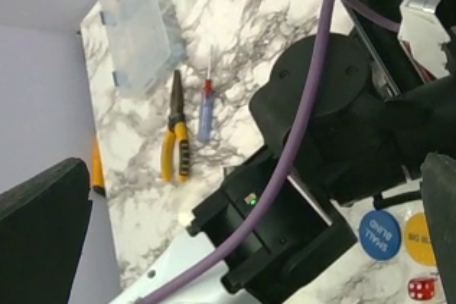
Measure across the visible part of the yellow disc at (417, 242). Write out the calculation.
Real size: about 4.3 cm
Edge pixels: (411, 218), (423, 264)
Size in the image = sqrt((423 - 411)^2 + (264 - 218)^2) = 48 px
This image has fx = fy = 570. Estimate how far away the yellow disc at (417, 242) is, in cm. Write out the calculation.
Distance = focal length * real size / size in the image = 570 * 4.3 / 48 = 51.1 cm
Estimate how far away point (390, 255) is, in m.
0.54
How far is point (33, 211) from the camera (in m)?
0.11
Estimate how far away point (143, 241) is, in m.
0.88
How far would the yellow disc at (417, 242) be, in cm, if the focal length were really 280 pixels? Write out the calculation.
Distance = focal length * real size / size in the image = 280 * 4.3 / 48 = 25.1 cm
